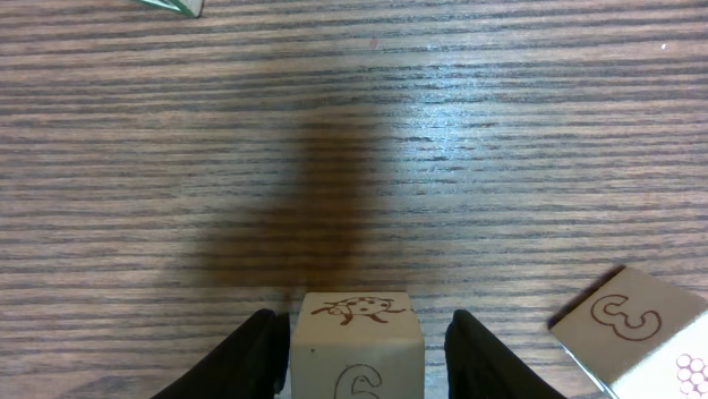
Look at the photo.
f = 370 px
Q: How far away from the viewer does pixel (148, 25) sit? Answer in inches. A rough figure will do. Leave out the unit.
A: 4
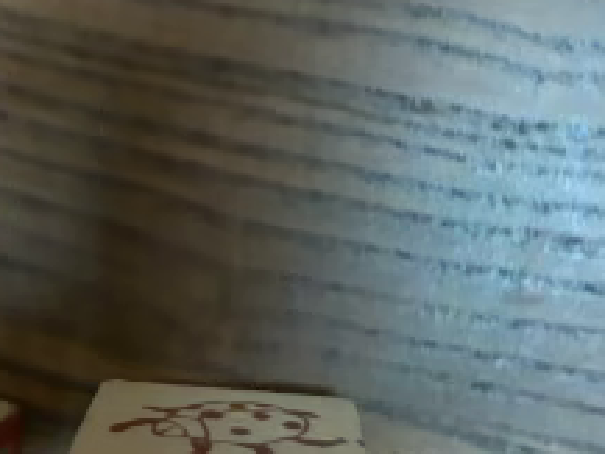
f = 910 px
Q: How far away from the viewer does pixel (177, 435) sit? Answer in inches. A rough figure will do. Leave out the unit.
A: 4
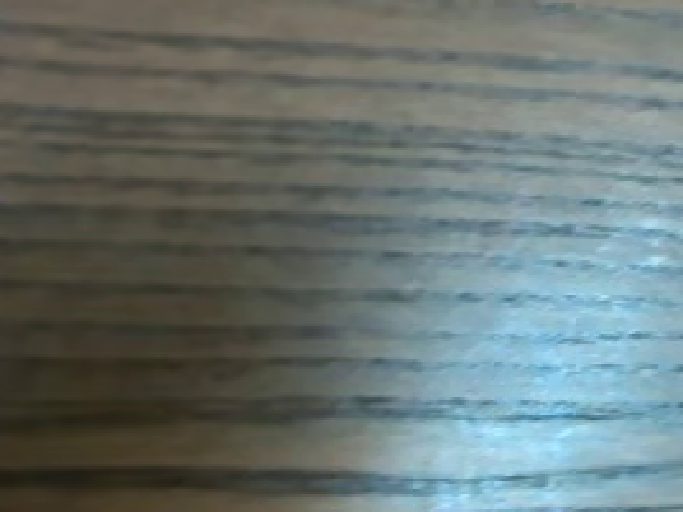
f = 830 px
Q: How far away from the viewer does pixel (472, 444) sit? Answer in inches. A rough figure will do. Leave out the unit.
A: 4
